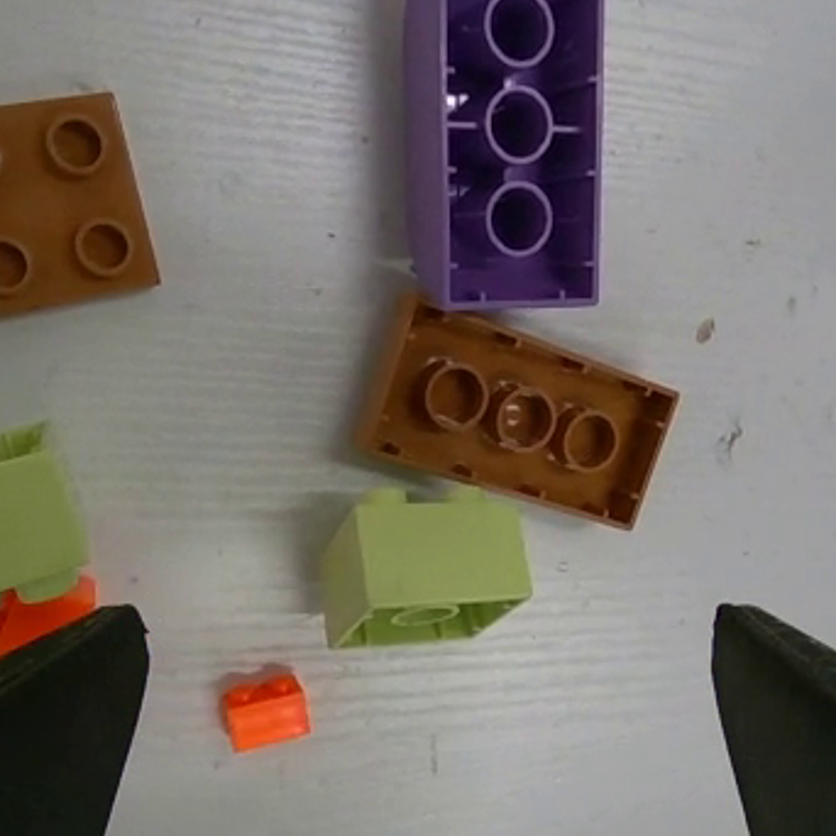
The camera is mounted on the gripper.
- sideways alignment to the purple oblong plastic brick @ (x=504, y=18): right by 1.4 centimeters
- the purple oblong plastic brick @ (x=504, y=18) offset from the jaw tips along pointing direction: 9.2 centimeters
